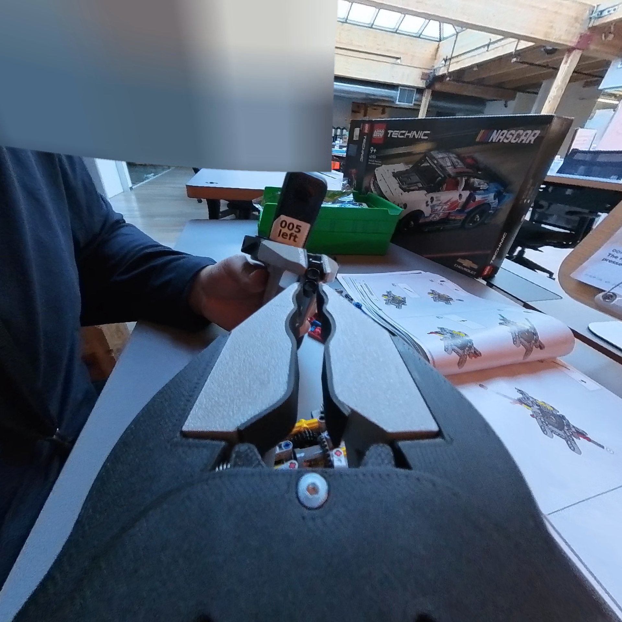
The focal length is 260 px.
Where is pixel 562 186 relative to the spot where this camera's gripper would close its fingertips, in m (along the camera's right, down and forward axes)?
(1.457, -0.708, 1.357)

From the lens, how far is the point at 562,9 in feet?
14.656

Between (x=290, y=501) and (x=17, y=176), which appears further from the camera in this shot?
(x=17, y=176)

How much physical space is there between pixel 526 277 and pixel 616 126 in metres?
4.158

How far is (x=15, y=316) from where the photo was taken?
0.648 ft

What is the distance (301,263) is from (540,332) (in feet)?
1.016

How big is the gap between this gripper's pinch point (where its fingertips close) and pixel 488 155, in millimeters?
500

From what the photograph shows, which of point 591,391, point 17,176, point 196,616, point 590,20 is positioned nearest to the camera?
point 196,616

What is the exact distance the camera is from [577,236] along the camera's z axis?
6.026 feet

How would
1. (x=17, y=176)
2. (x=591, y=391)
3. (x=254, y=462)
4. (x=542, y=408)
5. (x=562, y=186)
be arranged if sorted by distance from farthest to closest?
(x=562, y=186) > (x=591, y=391) > (x=542, y=408) > (x=17, y=176) > (x=254, y=462)

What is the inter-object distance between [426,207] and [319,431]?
1.806ft

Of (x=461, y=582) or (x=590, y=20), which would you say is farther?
(x=590, y=20)

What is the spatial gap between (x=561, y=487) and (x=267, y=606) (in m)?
0.258

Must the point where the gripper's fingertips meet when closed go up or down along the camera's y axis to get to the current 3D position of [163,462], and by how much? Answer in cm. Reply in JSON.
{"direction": "down", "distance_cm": 4.8}

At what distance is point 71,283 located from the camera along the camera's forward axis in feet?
0.833

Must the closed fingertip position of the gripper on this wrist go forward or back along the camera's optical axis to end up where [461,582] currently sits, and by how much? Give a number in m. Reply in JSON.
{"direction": "back", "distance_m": 0.113}

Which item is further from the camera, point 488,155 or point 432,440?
point 488,155

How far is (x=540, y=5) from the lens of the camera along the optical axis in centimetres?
438.9

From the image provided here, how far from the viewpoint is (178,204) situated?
3.974 metres

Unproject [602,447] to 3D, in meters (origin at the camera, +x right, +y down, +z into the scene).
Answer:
(0.246, 0.115, 0.221)

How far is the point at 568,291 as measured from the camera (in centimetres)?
35.5

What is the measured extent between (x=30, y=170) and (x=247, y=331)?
0.267 metres

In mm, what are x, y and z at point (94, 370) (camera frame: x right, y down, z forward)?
(-810, 221, 976)

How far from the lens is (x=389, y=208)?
587 mm

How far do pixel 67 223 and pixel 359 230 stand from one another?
455mm

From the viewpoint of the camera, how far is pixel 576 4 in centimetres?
447.2

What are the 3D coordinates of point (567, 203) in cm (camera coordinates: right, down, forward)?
(145.1, -60.5, 147.4)
